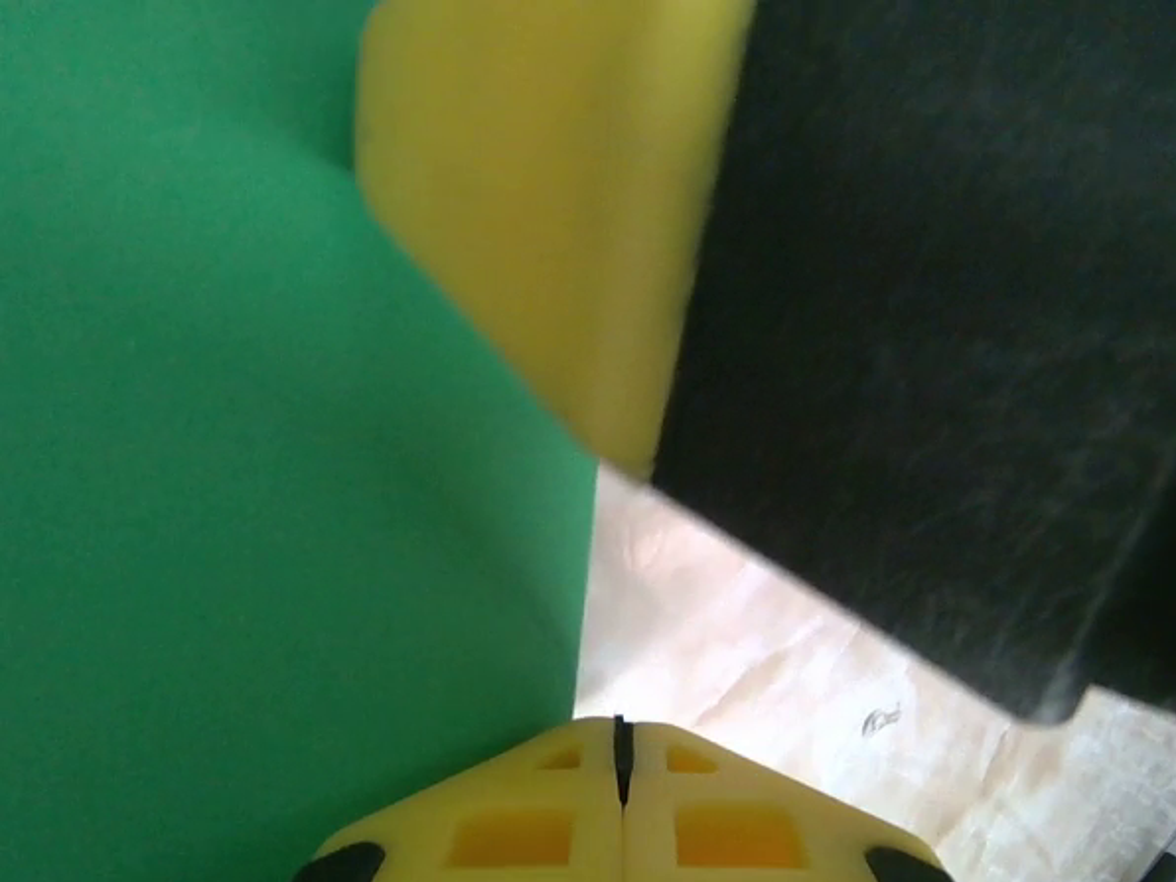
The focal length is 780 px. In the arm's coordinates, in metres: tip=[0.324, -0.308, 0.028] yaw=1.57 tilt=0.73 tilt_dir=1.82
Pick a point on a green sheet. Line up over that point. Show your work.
Green sheet: at (296, 521)
Going straight down, the gripper lands at: (561, 716)
Gap right in the image ≈ -0.031 m
Gap up in the image ≈ 0.035 m
Image right, in the arm's axes = (cos(yaw), sin(yaw)) = (cos(1.57), sin(1.57)) = (0.001, 1.000)
Image up, in the arm's axes = (-sin(yaw), cos(yaw)) = (-1.000, 0.001)
Move = gap right · image right + gap up · image up = -0.031 · (0.001, 1.000) + 0.035 · (-1.000, 0.001) = (-0.035, -0.031) m
Target = tip + move = (0.324, -0.308) + (-0.035, -0.031) = (0.289, -0.339) m
Length of the move = √((-0.035)² + (-0.031)²) = 0.047 m
Lined up already (within 0.02 m)? 0.047 ≥ 0.02, so no
